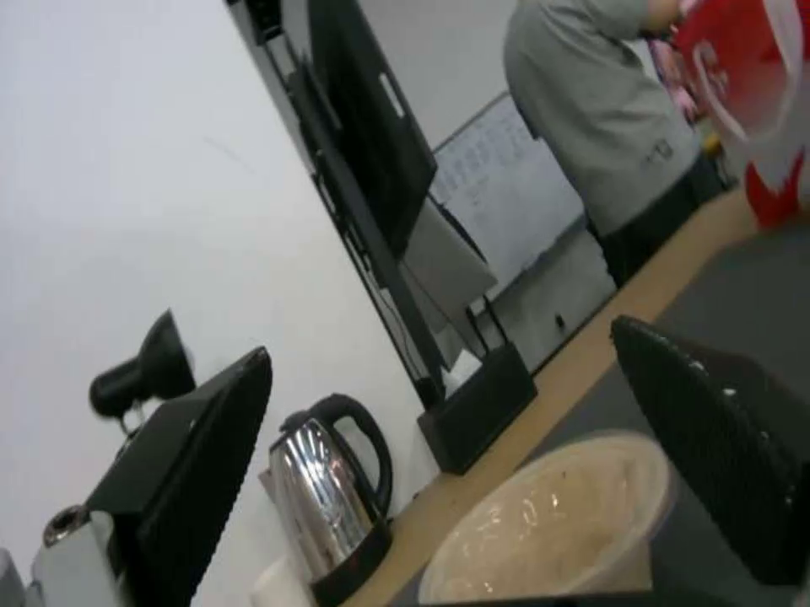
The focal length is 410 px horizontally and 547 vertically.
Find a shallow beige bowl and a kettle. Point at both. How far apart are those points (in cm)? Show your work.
Shallow beige bowl: pixel (566, 528), depth ~ 32.9 cm
Kettle: pixel (316, 483), depth ~ 66.9 cm
Difference in the image plane ~ 28.7 cm
Depth difference = 66.9 - 32.9 = 34.0 cm
Total distance = sqrt(difference in the image plane**2 + depth difference**2) = sqrt(28.7**2 + 34.0**2) = 44.5 cm
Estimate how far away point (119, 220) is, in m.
0.802
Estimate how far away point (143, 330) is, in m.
0.787
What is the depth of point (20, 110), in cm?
79.3
